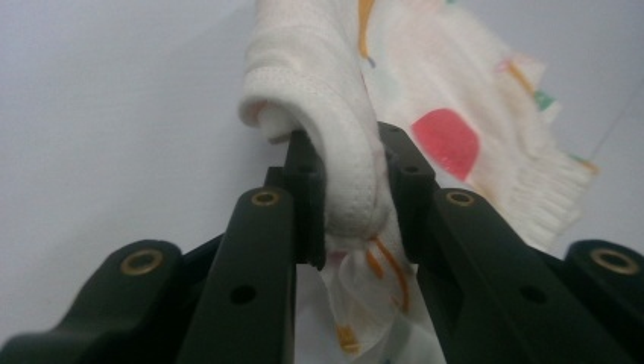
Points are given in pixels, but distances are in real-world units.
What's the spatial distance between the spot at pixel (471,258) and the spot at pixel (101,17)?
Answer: 16.0cm
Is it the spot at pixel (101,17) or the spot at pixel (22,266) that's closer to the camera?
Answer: The spot at pixel (22,266)
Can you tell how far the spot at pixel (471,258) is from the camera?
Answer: 6.1cm
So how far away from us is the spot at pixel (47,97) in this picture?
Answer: 12.0cm
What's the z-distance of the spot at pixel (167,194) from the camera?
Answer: 11.9cm
